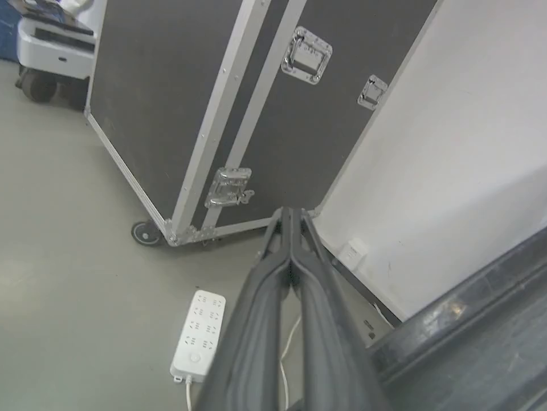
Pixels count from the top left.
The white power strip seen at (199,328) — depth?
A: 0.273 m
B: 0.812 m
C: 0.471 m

B

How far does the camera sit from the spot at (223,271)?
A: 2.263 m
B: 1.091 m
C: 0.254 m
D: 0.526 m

B

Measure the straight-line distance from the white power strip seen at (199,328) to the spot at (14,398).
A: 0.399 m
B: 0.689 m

A

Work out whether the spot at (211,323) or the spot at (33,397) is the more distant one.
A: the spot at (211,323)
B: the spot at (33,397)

A

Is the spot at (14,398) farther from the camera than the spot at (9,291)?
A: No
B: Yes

A

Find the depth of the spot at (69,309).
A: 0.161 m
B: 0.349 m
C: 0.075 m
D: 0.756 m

D

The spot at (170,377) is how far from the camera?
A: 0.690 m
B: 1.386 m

A

